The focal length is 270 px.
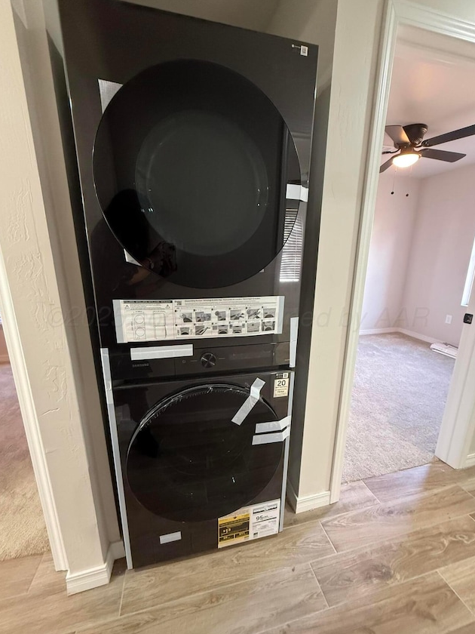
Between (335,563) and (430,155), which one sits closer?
(335,563)

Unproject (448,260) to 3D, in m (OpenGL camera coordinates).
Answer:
(2.97, 0.80, -3.88)

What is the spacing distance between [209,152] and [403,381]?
2.95 meters

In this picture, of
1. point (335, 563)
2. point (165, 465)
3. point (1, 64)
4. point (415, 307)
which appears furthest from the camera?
point (415, 307)

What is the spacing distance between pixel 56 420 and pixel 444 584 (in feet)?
5.28

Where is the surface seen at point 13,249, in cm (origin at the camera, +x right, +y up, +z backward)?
(-62, 19, -76)

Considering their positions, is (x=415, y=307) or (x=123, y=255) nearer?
(x=123, y=255)

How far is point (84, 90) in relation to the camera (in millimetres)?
684

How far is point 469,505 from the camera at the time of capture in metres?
1.43

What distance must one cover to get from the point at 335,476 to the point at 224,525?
61 cm

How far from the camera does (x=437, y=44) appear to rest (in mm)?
1065

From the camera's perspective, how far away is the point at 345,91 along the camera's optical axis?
95 centimetres

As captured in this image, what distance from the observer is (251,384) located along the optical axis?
0.99 m

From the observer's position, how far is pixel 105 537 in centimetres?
110

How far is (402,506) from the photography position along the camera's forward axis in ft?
4.68

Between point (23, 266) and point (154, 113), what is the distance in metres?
0.55

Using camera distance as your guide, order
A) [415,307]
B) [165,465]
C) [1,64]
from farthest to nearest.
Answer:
[415,307]
[165,465]
[1,64]

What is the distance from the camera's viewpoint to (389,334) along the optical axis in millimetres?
4475

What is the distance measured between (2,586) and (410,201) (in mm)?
5524

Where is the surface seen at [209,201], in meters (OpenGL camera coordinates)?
(-0.08, 0.33, -0.78)

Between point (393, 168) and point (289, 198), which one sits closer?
point (289, 198)

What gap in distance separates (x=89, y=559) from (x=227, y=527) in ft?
1.76

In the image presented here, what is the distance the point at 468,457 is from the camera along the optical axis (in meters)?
1.67
